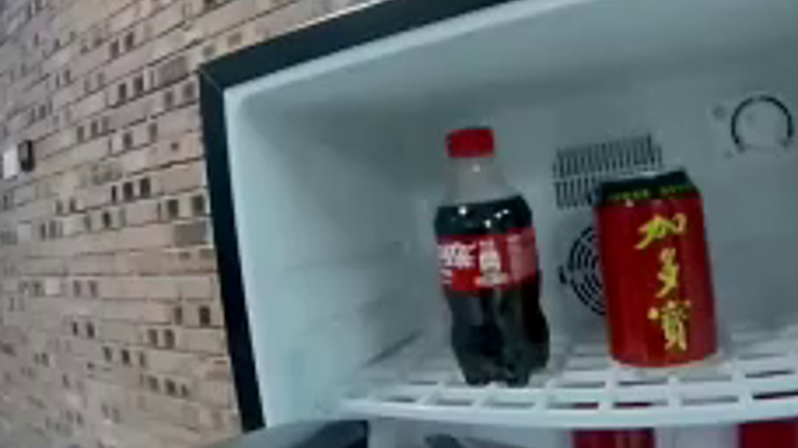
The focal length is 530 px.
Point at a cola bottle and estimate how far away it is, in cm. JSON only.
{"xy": [488, 257], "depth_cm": 30.1}
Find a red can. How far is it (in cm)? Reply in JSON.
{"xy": [652, 271], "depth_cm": 27.5}
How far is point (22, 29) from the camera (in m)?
1.516
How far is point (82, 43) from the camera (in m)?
1.310
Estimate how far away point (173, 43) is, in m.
1.113
